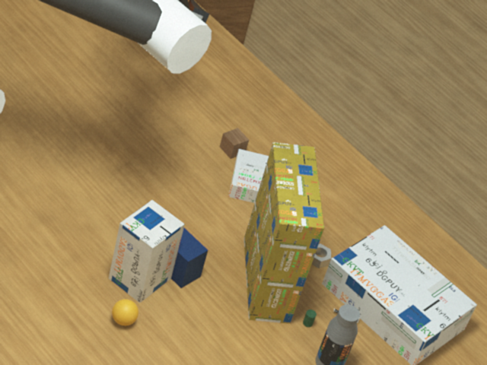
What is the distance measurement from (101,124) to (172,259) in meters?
0.35

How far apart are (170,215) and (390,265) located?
351 millimetres

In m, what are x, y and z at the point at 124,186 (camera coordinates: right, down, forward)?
(-0.187, 0.007, 2.172)

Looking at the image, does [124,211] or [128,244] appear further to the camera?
[124,211]

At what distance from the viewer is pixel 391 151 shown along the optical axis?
3562mm

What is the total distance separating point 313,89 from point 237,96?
4.317 feet

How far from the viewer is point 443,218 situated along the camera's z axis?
342.5 cm

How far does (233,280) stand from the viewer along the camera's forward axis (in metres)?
2.08

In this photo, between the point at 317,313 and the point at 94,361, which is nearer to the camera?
the point at 94,361

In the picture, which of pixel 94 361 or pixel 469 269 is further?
pixel 469 269

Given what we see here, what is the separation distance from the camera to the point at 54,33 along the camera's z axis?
239.7 cm

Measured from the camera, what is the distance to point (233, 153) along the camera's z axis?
225.8 cm

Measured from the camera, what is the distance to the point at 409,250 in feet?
6.93

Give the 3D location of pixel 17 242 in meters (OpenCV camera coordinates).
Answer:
(-0.334, 0.089, 2.046)

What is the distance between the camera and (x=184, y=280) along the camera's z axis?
2039mm

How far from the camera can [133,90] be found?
7.655 ft

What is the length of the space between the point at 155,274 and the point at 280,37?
189.4 centimetres
